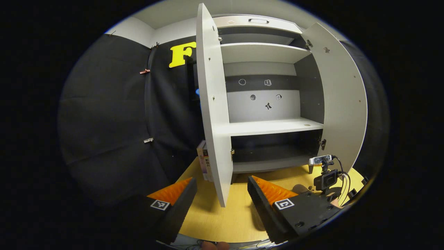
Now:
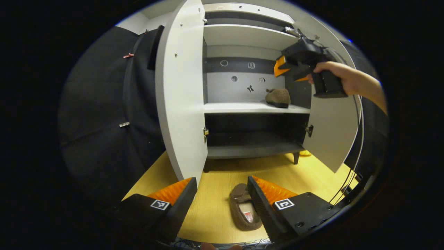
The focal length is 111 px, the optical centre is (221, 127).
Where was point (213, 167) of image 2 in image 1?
[236, 179]
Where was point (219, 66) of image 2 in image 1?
[237, 85]
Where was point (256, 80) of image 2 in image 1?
[273, 97]
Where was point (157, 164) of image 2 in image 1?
[184, 177]
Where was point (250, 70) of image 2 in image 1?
[267, 87]
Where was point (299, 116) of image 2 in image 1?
[313, 130]
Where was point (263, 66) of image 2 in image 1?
[278, 82]
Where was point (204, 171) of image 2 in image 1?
[231, 183]
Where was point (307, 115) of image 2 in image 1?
[321, 130]
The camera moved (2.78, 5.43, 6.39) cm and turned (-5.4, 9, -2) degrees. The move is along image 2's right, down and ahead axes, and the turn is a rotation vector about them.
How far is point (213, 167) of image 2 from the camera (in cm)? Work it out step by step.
In image 1: (236, 179)
Lens distortion: too large to triangulate
Depth by eye ≈ 52.0 cm
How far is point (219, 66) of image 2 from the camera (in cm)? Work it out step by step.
In image 1: (237, 85)
Lens distortion: too large to triangulate
Depth by eye ≈ 57.4 cm
